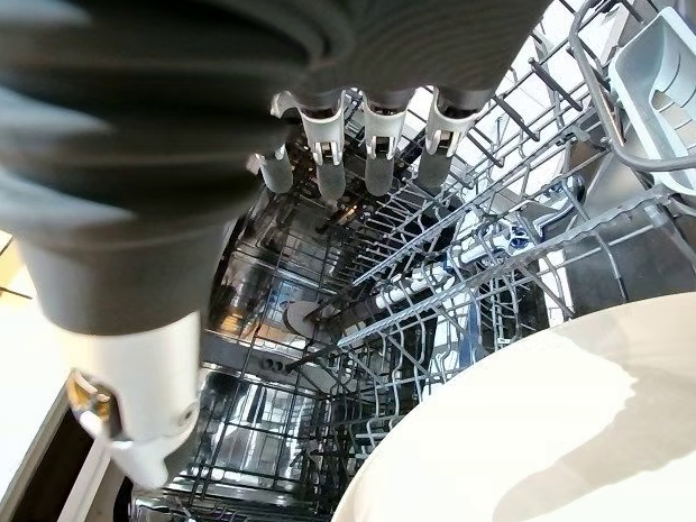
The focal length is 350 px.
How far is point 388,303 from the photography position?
16.46 inches

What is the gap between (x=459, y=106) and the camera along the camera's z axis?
0.394 ft

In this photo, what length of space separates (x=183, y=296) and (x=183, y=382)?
0.02 m

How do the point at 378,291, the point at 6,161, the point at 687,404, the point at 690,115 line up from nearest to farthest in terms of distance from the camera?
the point at 6,161 → the point at 687,404 → the point at 690,115 → the point at 378,291

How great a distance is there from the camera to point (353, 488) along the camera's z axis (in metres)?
0.17

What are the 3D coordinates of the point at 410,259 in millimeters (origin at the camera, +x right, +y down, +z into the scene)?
(69, -1, 396)

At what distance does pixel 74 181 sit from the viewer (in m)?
0.04

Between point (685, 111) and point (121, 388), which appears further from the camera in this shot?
point (685, 111)

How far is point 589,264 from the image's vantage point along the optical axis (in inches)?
10.25

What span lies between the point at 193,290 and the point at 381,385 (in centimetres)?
35.4

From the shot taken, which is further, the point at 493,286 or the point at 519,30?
the point at 493,286

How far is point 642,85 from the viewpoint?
27.3 centimetres

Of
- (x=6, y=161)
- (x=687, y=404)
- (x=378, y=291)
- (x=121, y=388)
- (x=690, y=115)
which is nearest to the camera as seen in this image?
(x=6, y=161)

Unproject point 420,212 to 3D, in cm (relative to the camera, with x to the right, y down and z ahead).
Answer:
(9.6, -6.4, 48.1)

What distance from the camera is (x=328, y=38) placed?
5.8 cm

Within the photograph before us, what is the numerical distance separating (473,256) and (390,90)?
0.28 m

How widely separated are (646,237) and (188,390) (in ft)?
0.90

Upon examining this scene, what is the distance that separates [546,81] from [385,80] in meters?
0.32

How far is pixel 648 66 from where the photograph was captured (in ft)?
0.89

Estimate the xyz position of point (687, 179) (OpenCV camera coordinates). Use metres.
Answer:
(0.201, -0.048, 0.221)

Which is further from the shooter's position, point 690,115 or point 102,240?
point 690,115

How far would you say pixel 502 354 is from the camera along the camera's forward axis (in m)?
0.20

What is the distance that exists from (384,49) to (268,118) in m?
0.03
